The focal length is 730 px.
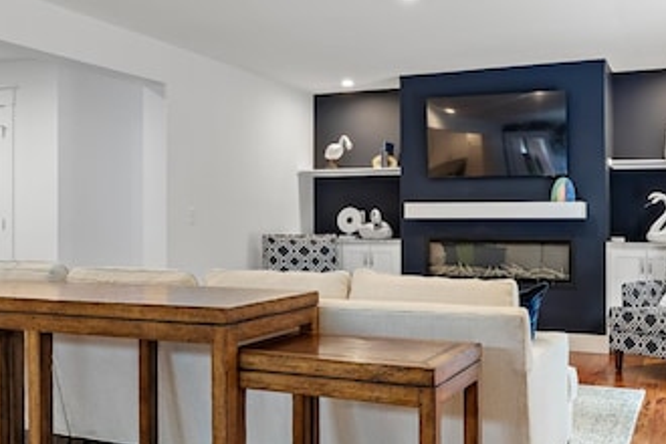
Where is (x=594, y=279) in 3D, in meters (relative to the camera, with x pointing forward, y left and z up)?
(5.92, -2.18, -0.48)

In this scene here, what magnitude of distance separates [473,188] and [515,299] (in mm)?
4084

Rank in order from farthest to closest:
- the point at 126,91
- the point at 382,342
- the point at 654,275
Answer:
the point at 126,91, the point at 654,275, the point at 382,342

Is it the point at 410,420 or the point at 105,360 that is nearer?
the point at 410,420

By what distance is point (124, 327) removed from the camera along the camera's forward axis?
210 cm

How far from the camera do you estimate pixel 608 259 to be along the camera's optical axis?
5818 millimetres

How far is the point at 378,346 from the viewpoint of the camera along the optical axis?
78.0 inches

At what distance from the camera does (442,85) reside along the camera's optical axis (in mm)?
6555

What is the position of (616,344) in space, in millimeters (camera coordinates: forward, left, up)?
(4804, -1946, -833)

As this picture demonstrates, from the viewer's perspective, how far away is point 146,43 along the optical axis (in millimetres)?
5519

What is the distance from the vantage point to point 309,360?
6.04ft

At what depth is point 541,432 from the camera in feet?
7.51

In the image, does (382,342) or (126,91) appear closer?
(382,342)

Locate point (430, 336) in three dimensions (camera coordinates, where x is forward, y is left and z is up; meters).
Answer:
(2.26, -0.31, -0.36)

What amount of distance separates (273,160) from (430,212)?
5.20ft

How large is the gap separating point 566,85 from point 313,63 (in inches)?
82.1

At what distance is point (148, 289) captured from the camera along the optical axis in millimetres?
2576

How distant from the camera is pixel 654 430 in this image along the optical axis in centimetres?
341

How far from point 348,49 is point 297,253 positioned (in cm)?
190

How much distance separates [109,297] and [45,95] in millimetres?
4580

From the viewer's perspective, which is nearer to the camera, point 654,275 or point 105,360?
point 105,360

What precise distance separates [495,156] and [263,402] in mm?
4173

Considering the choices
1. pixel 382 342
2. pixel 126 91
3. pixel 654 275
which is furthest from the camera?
pixel 126 91
